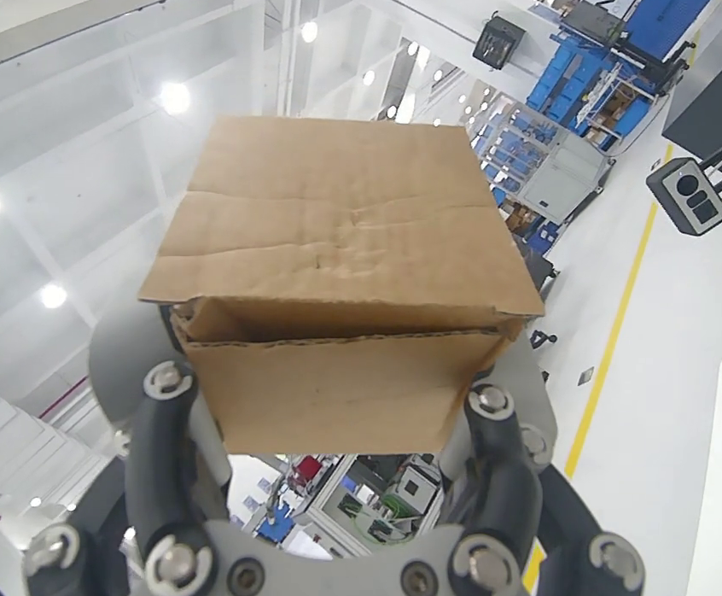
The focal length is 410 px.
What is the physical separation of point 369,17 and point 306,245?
861.2 cm

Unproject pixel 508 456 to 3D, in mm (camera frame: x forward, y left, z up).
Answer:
(82, -29, -31)

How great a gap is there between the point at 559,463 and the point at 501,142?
223.06 inches

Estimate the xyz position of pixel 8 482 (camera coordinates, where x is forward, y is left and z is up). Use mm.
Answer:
(5411, 5165, -2726)

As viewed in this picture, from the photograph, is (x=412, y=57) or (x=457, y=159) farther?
(x=412, y=57)

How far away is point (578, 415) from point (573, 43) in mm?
6057

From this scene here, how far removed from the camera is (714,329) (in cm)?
189.5

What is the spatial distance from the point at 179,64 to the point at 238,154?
6.410 meters

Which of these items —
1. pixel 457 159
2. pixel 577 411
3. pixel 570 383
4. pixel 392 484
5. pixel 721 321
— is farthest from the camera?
pixel 392 484

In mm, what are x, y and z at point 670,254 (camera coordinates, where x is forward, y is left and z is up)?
(2800, -2079, 290)

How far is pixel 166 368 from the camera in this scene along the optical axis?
0.263ft

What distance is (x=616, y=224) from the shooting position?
4.308 metres

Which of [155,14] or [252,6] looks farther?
[252,6]

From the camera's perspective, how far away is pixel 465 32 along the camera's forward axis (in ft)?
21.527

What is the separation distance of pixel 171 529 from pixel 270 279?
0.153 feet

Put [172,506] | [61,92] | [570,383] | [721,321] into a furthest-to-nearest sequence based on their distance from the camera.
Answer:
[61,92]
[570,383]
[721,321]
[172,506]

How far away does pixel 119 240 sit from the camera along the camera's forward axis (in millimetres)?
5986

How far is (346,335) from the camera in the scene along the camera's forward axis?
8.6 centimetres

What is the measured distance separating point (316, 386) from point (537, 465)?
0.167 feet

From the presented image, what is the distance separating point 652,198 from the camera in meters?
3.829

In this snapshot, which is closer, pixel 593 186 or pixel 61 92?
pixel 61 92

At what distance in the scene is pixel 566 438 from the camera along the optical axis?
244.7 cm

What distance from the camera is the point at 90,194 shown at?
17.265ft
